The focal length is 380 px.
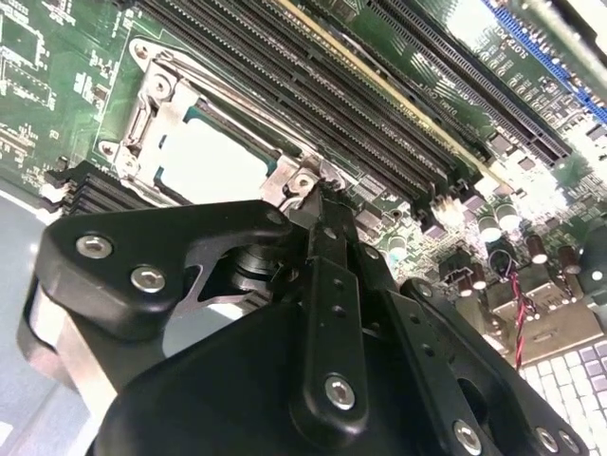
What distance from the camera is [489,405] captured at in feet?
0.288

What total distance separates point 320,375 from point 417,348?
0.027 m

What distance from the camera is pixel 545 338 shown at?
6.66 inches

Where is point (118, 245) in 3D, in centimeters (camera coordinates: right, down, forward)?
(-3.6, 0.4, 7.3)

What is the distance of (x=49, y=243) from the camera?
66mm

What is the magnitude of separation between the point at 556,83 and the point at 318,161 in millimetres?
89

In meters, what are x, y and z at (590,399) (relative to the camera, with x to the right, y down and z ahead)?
(0.111, 0.067, 0.144)

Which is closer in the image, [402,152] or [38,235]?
[402,152]

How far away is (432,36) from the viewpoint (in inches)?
4.54

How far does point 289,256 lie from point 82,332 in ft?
0.197

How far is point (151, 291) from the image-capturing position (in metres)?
0.068

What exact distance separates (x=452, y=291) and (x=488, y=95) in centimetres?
11.0

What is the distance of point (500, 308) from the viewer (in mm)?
181

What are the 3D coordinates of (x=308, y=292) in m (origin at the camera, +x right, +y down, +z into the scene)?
(0.002, 0.015, 0.086)

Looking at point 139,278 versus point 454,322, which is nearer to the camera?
point 139,278

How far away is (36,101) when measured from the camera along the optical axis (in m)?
0.169

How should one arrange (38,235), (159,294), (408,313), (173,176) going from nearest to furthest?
(159,294) → (408,313) → (173,176) → (38,235)

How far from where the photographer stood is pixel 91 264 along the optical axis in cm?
6.6

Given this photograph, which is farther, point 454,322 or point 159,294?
point 454,322

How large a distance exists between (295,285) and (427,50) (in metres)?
0.084

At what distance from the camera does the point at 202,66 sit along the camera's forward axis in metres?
0.144

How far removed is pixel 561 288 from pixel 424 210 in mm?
74

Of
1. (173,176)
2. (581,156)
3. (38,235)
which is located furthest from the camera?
(38,235)
